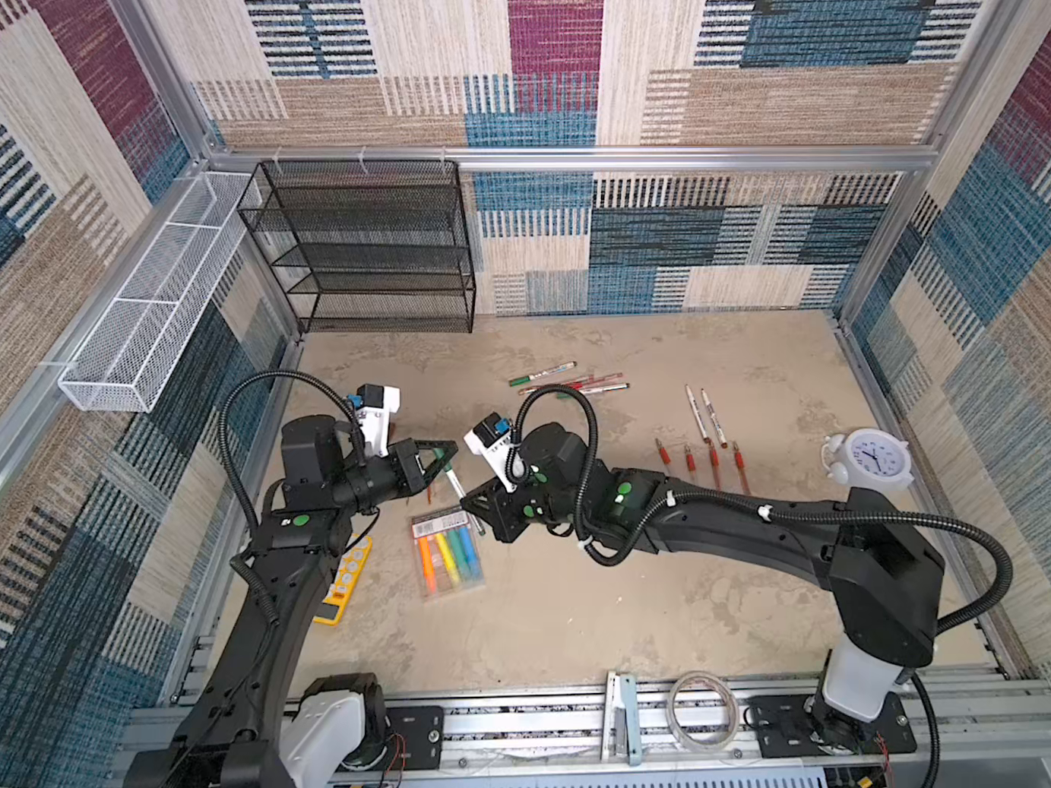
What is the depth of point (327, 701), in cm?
62.2
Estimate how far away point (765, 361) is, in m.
1.149
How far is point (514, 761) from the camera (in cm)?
73.5
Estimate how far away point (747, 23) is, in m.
0.813
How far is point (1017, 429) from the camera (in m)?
0.817
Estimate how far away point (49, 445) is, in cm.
65.9
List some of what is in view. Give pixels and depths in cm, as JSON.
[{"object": "black wire mesh shelf", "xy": [354, 246], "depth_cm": 111.3}, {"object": "coiled clear cable", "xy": [709, 675], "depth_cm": 77.9}, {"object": "metal bracket on rail", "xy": [620, 732], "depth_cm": 73.3}, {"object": "white wire mesh basket", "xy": [128, 356], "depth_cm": 71.9}]
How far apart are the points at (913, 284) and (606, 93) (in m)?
0.645
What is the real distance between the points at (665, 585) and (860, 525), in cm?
41.5
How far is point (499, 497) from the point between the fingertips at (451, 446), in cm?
13.4
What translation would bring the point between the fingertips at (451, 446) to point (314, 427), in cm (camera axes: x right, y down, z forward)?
-12.2, -4.0, -15.6
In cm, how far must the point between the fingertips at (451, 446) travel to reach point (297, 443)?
22.7
